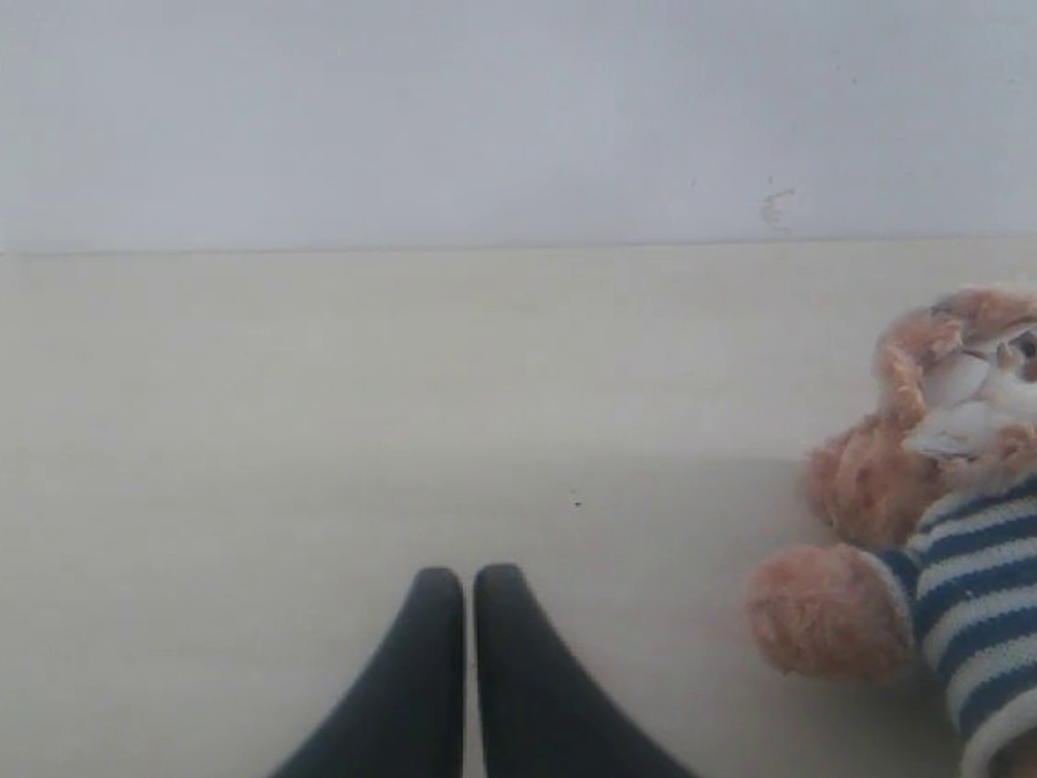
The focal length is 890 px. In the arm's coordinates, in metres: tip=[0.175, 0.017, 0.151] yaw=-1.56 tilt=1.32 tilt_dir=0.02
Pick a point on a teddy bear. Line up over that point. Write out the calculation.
Teddy bear: pixel (961, 547)
Where the gripper would land: below the image
Offset right in the image ~ 0.157 m
Offset up in the image ~ 0.132 m
Image right, in the arm's axes = (cos(yaw), sin(yaw)) = (cos(-1.56), sin(-1.56)) = (0.011, -1.000)
Image up, in the arm's axes = (-sin(yaw), cos(yaw)) = (1.000, 0.011)
Move = offset right * image right + offset up * image up = 0.157 * (0.011, -1.000) + 0.132 * (1.000, 0.011) = (0.134, -0.156) m
New position = tip + move = (0.175, 0.017) + (0.134, -0.156) = (0.309, -0.139) m
Length of the move = sqrt(0.134**2 + (-0.156)**2) = 0.206 m
Lined up before the move (within 0.02 m)? 0.206 >= 0.02, so no
